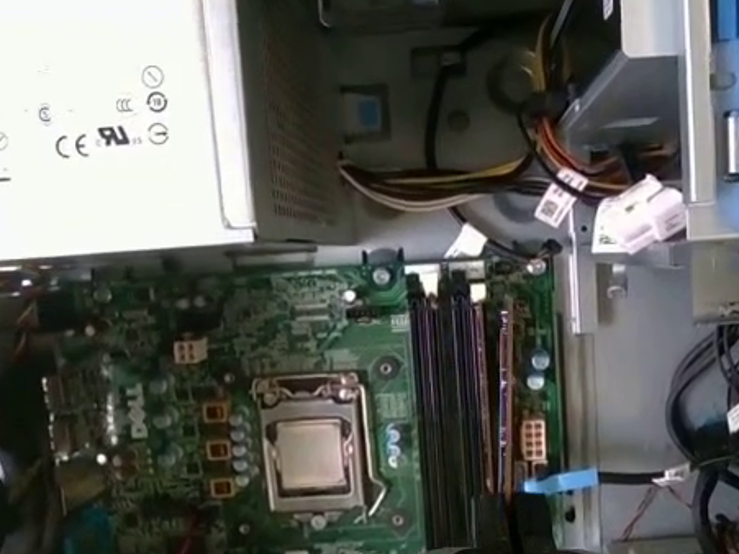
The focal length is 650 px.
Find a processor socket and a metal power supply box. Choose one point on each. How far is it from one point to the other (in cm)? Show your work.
Processor socket: pixel (313, 413), depth ≈ 30.4 cm
Metal power supply box: pixel (135, 89), depth ≈ 15.5 cm
Difference in the image plane ≈ 10.0 cm
Depth difference = 30.4 − 15.5 = 14.9 cm
Distance = √(difference in the image plane² + depth difference²) = √(10.0² + 14.9²) = 17.9 cm
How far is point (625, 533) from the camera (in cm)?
33.2
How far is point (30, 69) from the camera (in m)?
0.15
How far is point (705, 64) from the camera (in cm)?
14.8
